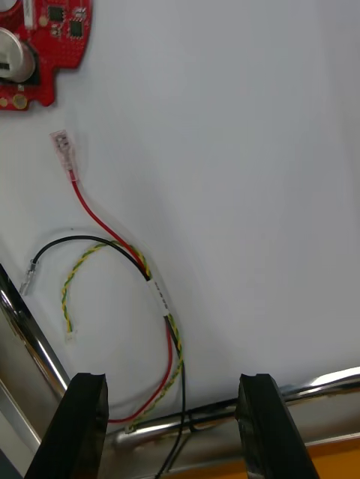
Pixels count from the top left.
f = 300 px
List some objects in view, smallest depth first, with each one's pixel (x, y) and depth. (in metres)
red circuit board: [57, 32]; 0.121 m
wire harness: [64, 149]; 0.141 m
shiny metal tube: [18, 315]; 0.170 m
shiny metal tube: [346, 381]; 0.176 m

